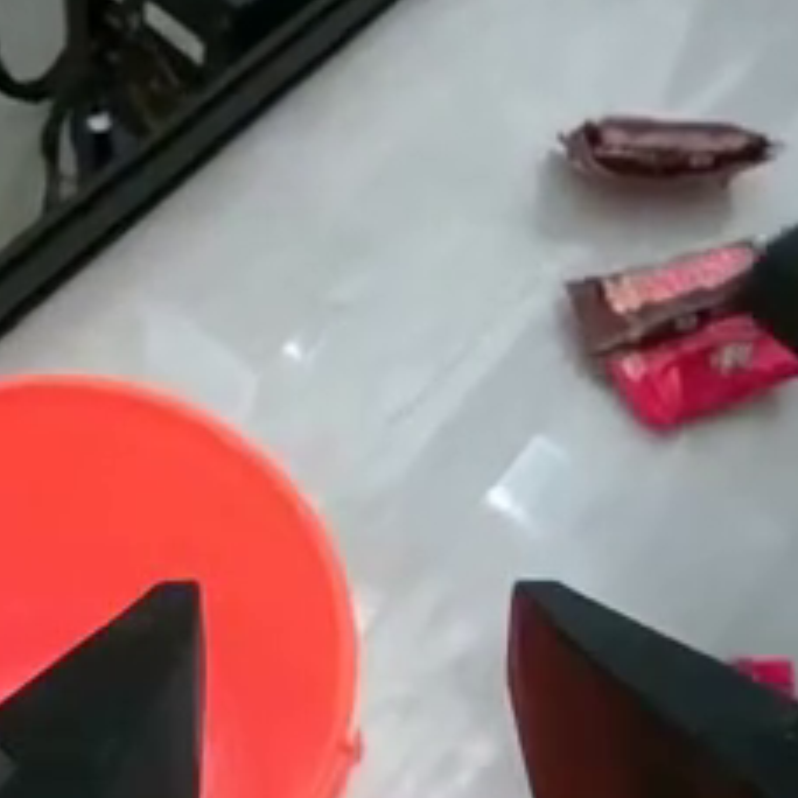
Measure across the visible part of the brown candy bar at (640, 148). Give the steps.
Actual span: about 9.6 cm
Edges: (565, 148), (775, 148)
Span in the image = 775 - 565 = 210 px
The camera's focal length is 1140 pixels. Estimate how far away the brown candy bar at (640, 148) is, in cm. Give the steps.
Distance = focal length * actual span / span in the image = 1140 * 9.6 / 210 = 52.1 cm
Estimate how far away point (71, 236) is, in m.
0.463
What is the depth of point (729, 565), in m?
0.429
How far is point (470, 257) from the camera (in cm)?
49.1
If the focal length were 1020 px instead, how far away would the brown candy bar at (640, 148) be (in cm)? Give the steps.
Distance = focal length * actual span / span in the image = 1020 * 9.6 / 210 = 46.6 cm
